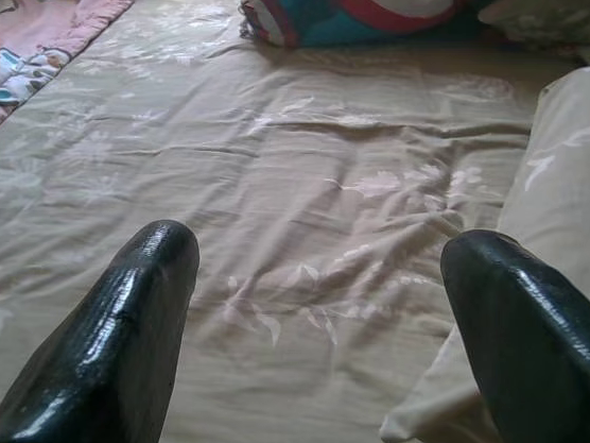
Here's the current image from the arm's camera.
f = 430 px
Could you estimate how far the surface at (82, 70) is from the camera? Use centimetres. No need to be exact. Approx. 82 cm.
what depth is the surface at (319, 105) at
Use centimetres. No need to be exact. Approx. 73 cm.
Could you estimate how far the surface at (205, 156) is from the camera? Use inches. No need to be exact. Approx. 25 in.
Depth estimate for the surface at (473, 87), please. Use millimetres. Approx. 753 mm.
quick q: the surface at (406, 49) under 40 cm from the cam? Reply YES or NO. NO.
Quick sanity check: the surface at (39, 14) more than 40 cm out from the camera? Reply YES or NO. YES.
